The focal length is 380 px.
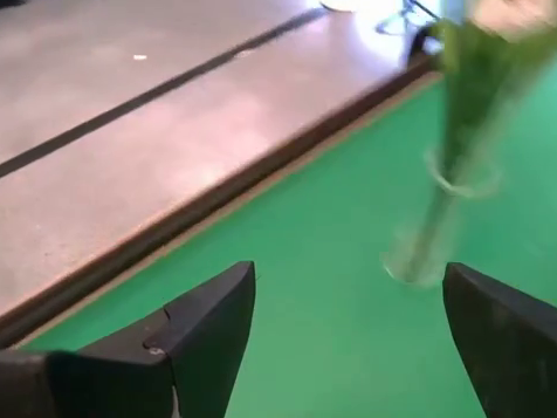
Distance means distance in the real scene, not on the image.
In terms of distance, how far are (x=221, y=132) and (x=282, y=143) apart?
120.5 cm

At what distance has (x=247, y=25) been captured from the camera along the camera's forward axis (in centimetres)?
198.9

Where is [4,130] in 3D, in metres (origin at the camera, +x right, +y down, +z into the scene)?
(-1.128, -0.324, 1.681)

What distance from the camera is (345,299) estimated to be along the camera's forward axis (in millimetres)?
343

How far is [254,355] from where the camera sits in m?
0.326

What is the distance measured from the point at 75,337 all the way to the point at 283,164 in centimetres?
26.0

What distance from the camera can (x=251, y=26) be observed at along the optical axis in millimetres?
1977

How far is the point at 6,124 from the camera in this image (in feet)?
5.585

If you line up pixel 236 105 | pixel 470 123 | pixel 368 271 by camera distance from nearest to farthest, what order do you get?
pixel 470 123, pixel 368 271, pixel 236 105

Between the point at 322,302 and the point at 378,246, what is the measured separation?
0.080 metres

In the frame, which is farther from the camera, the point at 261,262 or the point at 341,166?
the point at 341,166

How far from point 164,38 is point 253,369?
1.997 meters

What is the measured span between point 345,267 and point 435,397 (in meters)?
0.133

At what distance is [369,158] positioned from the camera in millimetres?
427

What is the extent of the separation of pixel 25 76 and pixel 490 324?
2253mm

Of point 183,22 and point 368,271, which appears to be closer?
point 368,271

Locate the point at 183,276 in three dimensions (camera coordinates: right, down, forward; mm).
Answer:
(-90, 65, 374)

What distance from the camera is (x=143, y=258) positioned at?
0.391 m

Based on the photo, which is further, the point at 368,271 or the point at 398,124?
the point at 398,124

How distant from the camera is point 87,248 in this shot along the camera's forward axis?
4.346ft

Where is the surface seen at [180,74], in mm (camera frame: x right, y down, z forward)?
(-442, -616, 1791)

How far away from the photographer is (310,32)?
1.970 metres

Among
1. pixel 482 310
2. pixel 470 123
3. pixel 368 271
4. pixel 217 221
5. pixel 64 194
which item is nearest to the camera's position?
pixel 482 310
